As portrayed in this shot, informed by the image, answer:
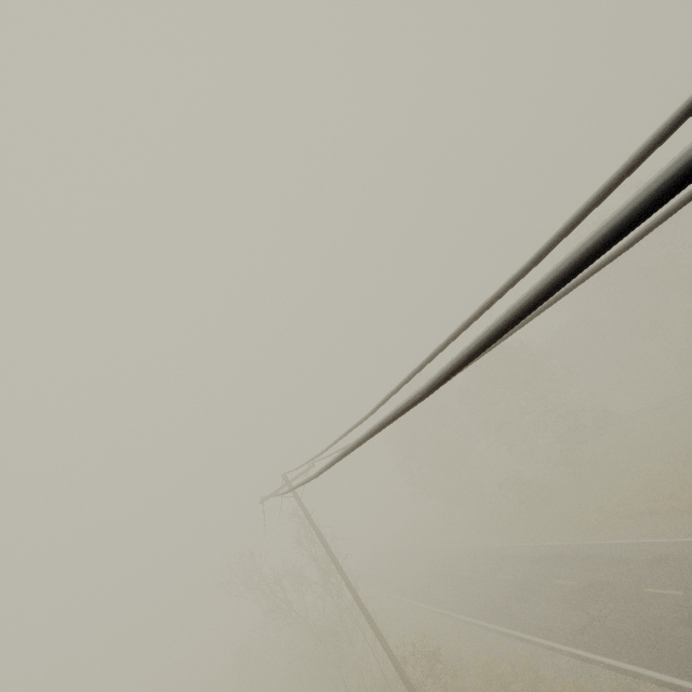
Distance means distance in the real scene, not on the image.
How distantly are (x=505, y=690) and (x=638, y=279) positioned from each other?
34.0m

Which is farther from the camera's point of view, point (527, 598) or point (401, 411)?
point (527, 598)

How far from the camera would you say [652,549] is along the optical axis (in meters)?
16.5

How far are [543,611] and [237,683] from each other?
30.7 m

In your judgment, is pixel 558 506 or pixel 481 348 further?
pixel 558 506

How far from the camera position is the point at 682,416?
92.9 feet

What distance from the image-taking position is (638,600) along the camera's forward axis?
1421cm

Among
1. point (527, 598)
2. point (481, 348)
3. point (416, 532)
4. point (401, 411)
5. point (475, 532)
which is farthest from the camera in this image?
point (416, 532)

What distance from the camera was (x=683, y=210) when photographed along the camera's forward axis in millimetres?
30641

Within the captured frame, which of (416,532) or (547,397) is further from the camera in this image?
(416,532)

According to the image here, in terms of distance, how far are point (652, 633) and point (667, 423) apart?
2335cm

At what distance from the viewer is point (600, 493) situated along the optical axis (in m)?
25.2

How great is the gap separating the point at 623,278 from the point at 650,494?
769 inches

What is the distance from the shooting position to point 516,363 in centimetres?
3284

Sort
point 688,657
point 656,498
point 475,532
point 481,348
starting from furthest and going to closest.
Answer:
point 475,532
point 656,498
point 688,657
point 481,348

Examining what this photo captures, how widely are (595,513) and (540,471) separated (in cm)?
1250

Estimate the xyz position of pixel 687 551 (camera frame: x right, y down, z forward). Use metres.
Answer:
(14.87, 8.98, 15.09)

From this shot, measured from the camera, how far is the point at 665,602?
43.8 feet

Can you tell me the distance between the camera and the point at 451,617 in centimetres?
2223
